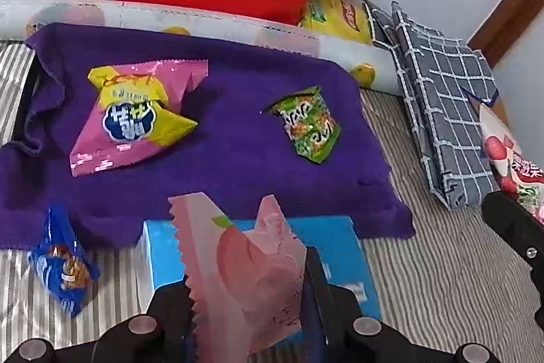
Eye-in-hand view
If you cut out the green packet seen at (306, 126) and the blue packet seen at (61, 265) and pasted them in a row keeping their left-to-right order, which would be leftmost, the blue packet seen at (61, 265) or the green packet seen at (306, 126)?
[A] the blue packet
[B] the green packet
[A]
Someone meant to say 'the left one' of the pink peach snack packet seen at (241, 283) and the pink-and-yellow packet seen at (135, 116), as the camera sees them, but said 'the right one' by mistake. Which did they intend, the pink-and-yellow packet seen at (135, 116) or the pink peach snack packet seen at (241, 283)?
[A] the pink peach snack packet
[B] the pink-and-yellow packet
[B]
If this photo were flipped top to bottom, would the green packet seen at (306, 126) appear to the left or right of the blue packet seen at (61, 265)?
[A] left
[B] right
[B]
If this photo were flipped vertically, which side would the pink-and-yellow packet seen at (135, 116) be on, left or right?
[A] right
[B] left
[B]
